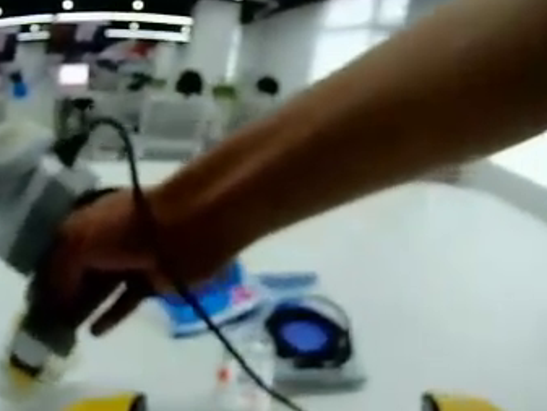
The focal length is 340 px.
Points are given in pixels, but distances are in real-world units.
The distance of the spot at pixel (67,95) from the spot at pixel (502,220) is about 337.2 cm.
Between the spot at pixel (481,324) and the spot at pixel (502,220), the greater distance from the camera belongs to the spot at pixel (502,220).
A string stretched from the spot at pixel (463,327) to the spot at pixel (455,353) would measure 8.2 cm.
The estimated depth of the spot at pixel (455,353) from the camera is 40.8 cm.
